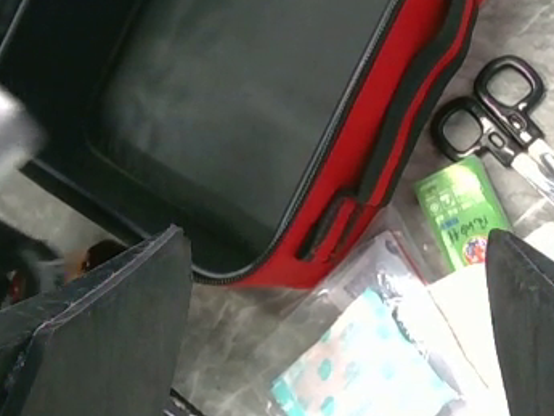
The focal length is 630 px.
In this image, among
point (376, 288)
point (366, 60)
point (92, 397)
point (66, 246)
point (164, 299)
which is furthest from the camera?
point (66, 246)

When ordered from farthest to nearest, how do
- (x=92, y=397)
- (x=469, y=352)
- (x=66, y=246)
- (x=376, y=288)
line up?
(x=66, y=246) > (x=376, y=288) > (x=469, y=352) > (x=92, y=397)

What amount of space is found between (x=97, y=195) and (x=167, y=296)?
0.696ft

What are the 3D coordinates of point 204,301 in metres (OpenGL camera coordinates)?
(-0.042, -0.055, -0.388)

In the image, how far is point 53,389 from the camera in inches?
3.53

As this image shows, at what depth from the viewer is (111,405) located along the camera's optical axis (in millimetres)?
109

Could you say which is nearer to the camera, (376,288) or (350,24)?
(376,288)

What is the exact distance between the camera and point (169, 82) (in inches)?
16.45

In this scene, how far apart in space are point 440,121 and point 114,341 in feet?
0.820

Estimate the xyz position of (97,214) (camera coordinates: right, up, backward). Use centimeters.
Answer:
(-8.7, -0.3, -32.4)

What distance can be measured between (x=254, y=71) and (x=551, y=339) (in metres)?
0.315

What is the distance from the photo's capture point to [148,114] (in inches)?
16.58

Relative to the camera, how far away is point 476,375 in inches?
11.53

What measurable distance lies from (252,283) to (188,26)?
20.6 centimetres

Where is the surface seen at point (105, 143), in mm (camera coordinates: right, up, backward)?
(-112, 43, -434)

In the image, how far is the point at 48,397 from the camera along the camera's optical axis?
89 mm

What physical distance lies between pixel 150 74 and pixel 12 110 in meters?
0.161

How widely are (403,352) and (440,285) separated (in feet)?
0.125

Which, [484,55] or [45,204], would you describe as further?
[45,204]

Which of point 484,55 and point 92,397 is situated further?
point 484,55

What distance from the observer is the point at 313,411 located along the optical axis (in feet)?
1.122

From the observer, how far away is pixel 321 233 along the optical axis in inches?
11.51

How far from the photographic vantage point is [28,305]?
105 mm
